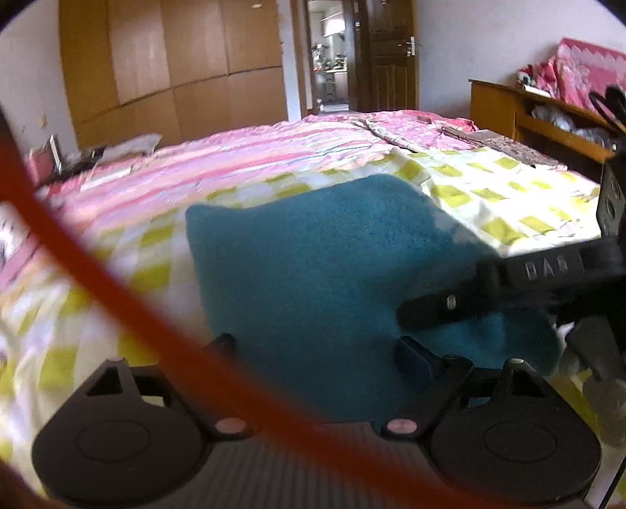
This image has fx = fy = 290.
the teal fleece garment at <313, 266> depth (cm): 19.6
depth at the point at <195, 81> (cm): 164.5
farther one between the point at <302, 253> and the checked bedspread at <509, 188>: checked bedspread at <509, 188>
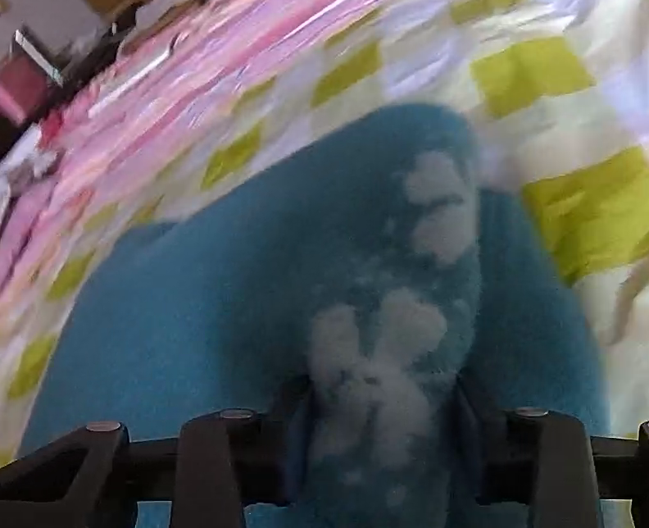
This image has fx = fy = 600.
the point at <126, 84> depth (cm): 112.7
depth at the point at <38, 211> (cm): 92.7
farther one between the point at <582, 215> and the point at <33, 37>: point at <33, 37>
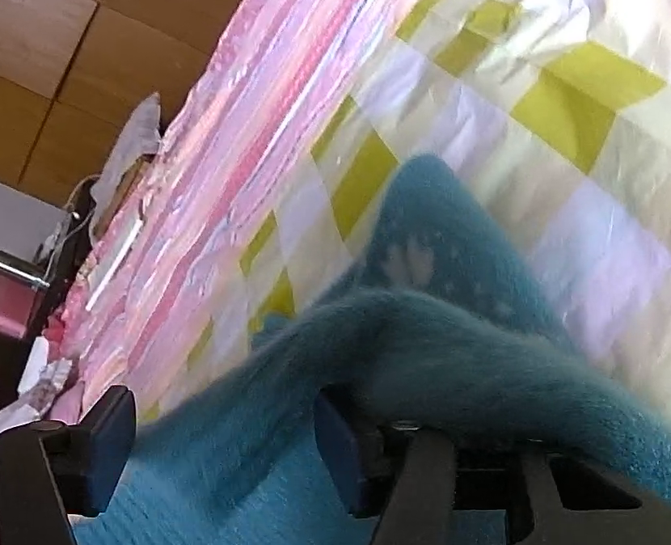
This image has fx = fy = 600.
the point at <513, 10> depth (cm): 29.8
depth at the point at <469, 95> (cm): 29.5
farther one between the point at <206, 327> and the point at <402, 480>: point at <206, 327>
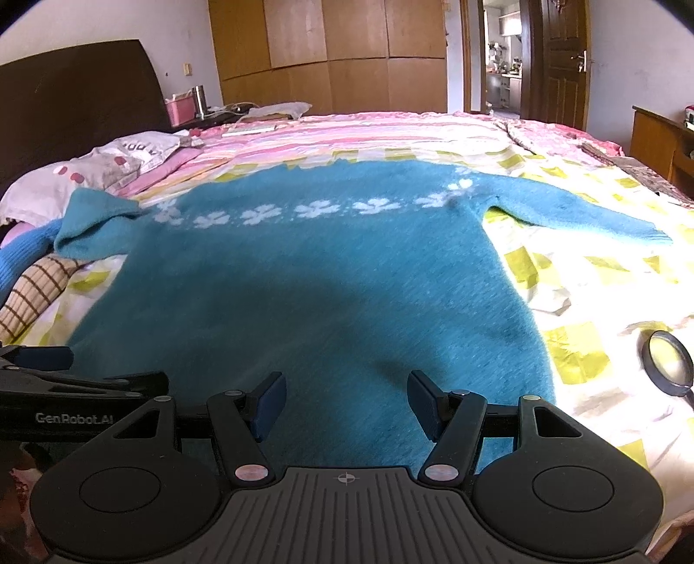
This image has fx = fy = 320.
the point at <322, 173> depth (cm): 48.8
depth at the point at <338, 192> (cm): 41.9
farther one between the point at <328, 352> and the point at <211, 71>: point at <211, 71>
